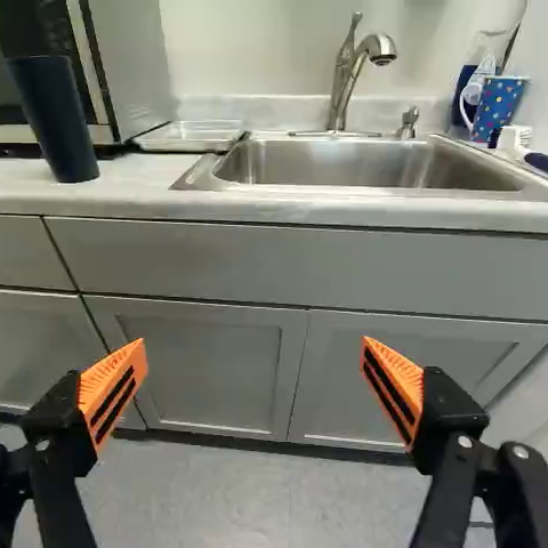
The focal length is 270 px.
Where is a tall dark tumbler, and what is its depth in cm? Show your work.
Pixel: (43, 79)
Edges: (30, 124), (83, 109)
Span in pixels = √((83 − 30)² + (124 − 109)²) = 55 px
Physical span ≈ 7.7 cm
Distance from the camera = focal length × physical span ÷ span in pixels = 270 × 7.7 ÷ 55 = 37.8 cm
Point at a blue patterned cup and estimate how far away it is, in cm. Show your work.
Pixel: (504, 91)
Edges: (479, 103), (512, 112)
Span in pixels = √((512 − 479)² + (112 − 103)²) = 34 px
Physical span ≈ 7.6 cm
Distance from the camera = focal length × physical span ÷ span in pixels = 270 × 7.6 ÷ 34 = 60.4 cm
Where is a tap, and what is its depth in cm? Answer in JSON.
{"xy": [376, 48], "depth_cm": 51.5}
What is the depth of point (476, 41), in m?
0.677
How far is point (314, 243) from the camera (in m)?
0.414
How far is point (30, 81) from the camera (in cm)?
35.6
